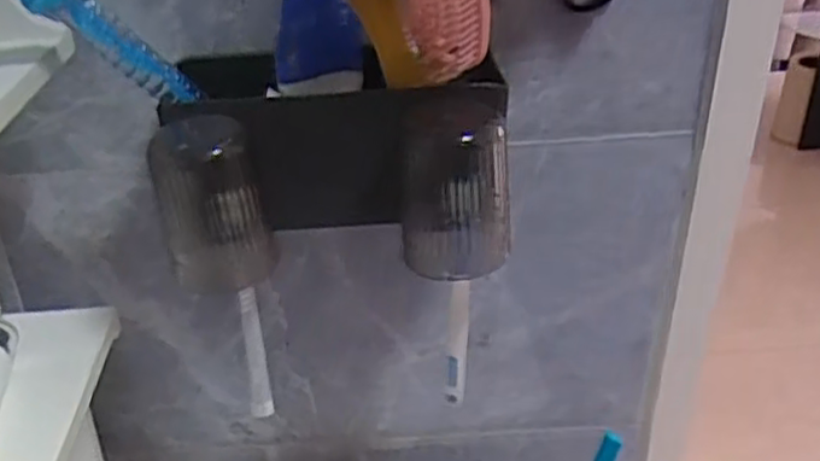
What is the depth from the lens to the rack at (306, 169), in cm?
53.2
